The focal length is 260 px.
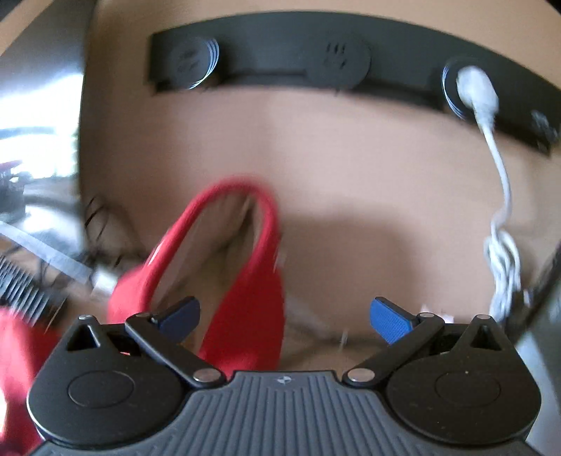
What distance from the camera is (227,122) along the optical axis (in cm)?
29.2

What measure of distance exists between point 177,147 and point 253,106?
0.395ft

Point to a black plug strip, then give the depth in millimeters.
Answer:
(280, 53), 226 millimeters

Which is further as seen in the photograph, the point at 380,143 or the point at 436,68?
the point at 380,143

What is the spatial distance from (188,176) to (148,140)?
3.36 inches

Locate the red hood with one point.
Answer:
[242, 280]

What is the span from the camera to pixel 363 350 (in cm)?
30.4

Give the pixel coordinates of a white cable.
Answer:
(504,182)

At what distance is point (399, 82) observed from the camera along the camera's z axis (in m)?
0.210

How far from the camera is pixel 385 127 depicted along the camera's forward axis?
24.9cm

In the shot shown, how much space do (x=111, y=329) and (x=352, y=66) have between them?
0.273m

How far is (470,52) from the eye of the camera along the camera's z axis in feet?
0.526

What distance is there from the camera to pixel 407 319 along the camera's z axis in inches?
3.55

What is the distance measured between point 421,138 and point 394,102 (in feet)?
0.159

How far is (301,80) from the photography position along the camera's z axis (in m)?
0.246

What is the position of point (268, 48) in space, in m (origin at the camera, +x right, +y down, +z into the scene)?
(-0.010, -0.196, 0.226)

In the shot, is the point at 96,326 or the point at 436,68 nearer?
the point at 96,326

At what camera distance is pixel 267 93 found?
10.41 inches

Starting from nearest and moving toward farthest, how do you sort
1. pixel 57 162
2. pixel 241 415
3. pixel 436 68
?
pixel 241 415
pixel 436 68
pixel 57 162

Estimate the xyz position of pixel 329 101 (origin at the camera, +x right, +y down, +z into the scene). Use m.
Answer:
(0.053, -0.143, 0.253)
